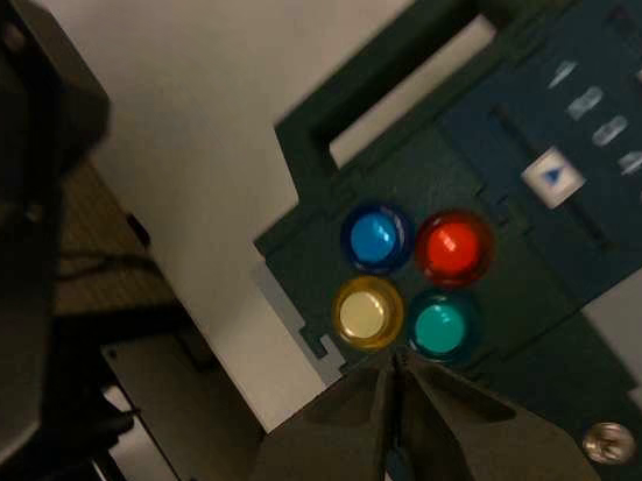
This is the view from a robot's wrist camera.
### What's the actual width across the blue button at pixel 373,232 in m? No need to be exact. Number only.
0.02

### What's the grasp width for the teal button at pixel 442,326 in m? No need to be exact. Number only.
0.02

### Calculate the distance from the blue button at pixel 373,232 to the teal button at pixel 442,326. Report lengths in m. No need to be exact. Number only.
0.05

